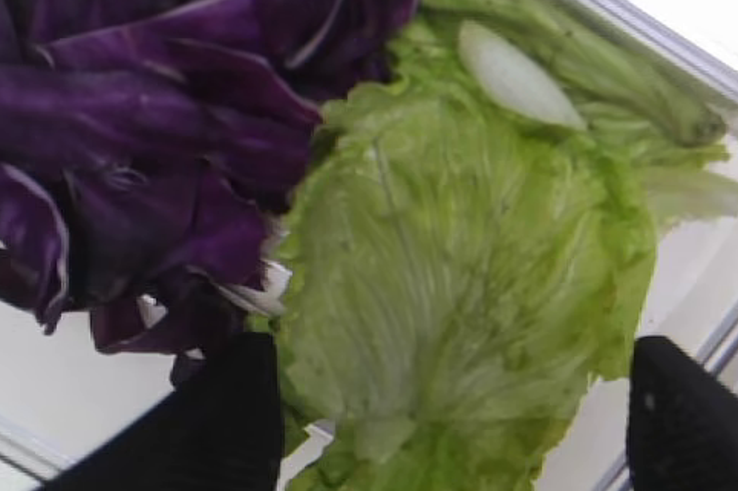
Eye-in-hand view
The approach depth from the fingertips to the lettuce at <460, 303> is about 3.5cm.
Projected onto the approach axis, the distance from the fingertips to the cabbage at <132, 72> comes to 4.7cm.
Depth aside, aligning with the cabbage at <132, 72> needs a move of 6.3cm to the left and 4.1cm up.
